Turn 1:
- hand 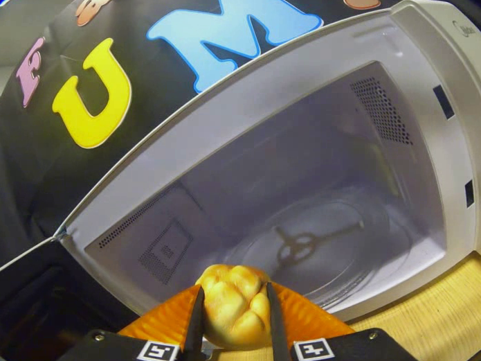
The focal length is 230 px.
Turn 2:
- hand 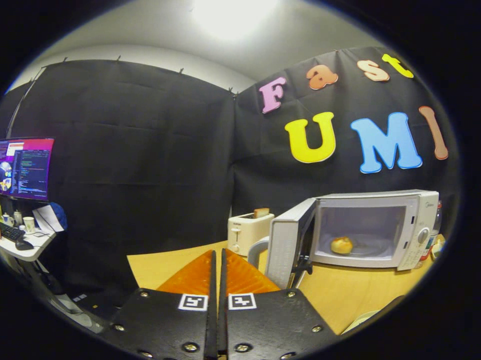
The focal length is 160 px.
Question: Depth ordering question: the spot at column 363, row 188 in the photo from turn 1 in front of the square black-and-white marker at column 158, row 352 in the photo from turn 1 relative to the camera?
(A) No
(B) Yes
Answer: A

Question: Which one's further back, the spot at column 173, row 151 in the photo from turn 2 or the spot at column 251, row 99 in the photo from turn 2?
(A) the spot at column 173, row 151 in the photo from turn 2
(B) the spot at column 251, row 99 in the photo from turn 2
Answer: B

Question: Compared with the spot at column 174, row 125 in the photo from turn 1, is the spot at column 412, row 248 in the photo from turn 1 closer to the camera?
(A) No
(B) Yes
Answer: A

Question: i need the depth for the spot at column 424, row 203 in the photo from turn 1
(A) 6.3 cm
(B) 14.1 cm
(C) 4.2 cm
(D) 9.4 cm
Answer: B

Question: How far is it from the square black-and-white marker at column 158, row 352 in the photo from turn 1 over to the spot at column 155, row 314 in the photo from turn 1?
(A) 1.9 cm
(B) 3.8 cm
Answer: B

